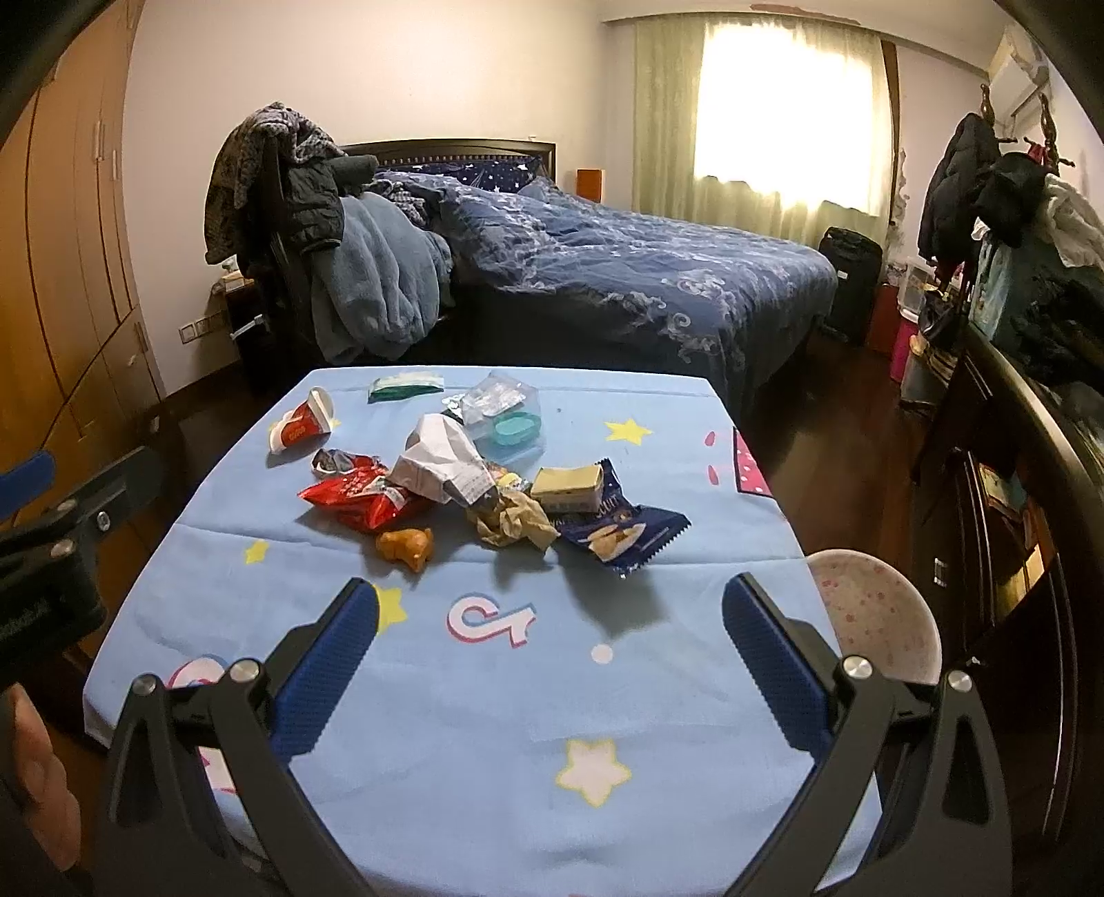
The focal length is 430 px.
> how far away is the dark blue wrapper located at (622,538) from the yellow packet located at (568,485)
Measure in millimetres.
74 millimeters.
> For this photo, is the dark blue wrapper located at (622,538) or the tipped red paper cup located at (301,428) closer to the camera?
The dark blue wrapper.
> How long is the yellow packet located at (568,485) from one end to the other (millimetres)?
55 millimeters.
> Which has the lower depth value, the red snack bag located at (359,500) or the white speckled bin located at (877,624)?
The red snack bag.
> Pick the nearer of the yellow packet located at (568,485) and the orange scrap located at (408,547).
The orange scrap.
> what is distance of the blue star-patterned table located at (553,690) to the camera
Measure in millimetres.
213 millimeters.
